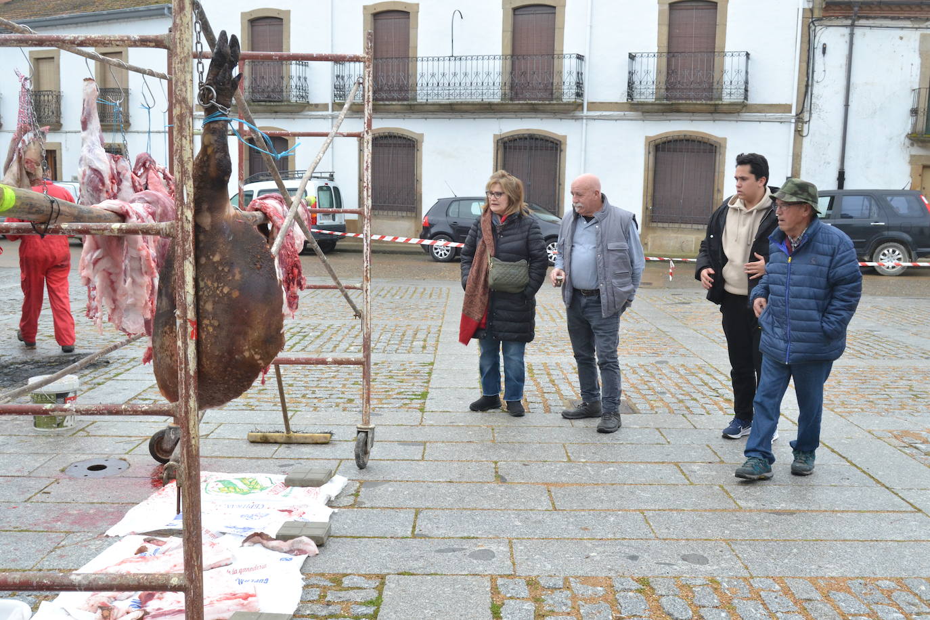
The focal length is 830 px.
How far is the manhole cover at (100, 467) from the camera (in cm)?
467.2
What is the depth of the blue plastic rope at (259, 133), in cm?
252.1
